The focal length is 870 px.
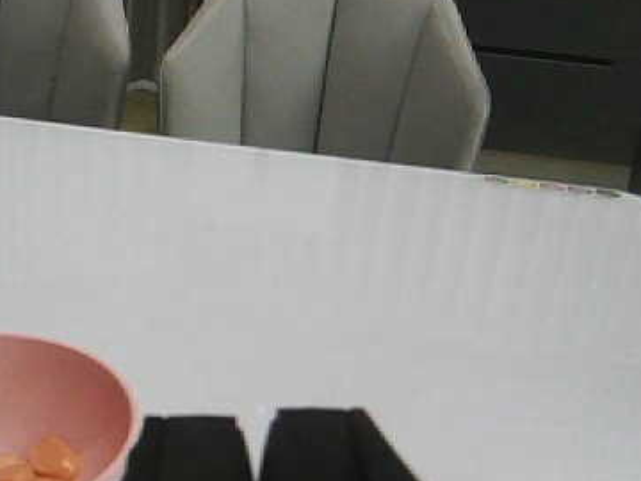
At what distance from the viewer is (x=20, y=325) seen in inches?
20.40

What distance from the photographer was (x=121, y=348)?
1.679 ft

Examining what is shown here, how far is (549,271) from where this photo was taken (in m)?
0.715

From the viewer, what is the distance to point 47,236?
64.4cm

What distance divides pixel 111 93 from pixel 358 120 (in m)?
0.372

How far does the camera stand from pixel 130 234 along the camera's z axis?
66.8cm

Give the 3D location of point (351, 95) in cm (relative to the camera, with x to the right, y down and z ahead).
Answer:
(4.6, -21.9, 133.3)

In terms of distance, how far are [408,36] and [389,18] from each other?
4.2 centimetres

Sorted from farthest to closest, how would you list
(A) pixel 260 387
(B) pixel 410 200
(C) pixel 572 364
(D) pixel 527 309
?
(B) pixel 410 200 > (D) pixel 527 309 > (C) pixel 572 364 > (A) pixel 260 387

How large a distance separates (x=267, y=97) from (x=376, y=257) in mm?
685

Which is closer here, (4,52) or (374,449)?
(374,449)

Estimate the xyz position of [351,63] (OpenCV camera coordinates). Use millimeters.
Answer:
(46, -266, 1329)

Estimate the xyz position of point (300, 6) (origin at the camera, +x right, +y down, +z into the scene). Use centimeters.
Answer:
(-3.1, -35.3, 132.7)

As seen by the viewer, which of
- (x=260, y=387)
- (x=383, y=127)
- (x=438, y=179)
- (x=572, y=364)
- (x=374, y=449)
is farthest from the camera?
(x=383, y=127)

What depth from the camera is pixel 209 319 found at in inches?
22.05

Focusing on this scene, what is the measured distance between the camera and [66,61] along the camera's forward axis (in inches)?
51.36

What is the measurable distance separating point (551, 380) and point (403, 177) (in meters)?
0.368

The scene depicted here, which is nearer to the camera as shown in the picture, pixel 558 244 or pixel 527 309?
pixel 527 309

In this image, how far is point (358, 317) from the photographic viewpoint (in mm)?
593

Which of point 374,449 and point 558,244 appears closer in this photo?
point 374,449

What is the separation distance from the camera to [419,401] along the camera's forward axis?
50.7 centimetres

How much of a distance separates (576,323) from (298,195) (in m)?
0.276

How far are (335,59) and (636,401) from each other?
35.07 inches
